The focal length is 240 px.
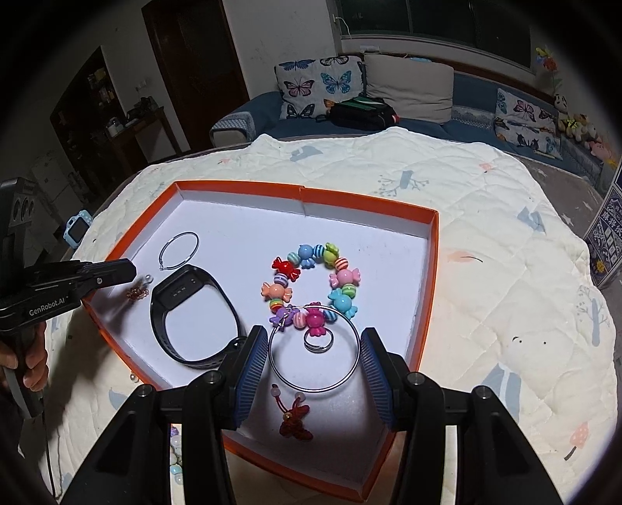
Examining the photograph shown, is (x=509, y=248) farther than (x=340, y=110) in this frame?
No

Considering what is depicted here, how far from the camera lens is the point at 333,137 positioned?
0.342 metres

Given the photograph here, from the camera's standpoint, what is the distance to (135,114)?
4.838 ft

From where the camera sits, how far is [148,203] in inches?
12.19

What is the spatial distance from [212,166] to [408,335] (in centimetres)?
36.1

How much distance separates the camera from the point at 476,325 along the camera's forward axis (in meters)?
0.128

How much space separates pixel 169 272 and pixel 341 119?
1.372 meters

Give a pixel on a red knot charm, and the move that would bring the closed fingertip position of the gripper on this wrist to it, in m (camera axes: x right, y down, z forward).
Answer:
(296,422), offset (-0.010, 0.049, -0.015)

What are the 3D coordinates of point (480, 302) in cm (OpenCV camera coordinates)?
(11.8, 2.3, 13.6)

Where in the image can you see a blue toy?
[76, 229]

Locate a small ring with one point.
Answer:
(306,343)

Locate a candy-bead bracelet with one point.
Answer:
[344, 278]

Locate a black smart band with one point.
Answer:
(163, 311)

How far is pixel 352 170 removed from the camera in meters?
0.254

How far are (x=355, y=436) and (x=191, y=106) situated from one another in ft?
8.724

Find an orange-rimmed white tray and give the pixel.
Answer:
(241, 185)

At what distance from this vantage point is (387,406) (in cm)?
7.2

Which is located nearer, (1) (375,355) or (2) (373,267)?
(1) (375,355)

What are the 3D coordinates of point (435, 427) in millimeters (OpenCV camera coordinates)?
(36, 46, 51)

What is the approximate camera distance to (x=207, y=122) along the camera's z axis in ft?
6.212

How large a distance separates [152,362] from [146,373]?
22 millimetres

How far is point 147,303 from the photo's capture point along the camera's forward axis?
0.183 metres

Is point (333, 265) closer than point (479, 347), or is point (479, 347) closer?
point (479, 347)
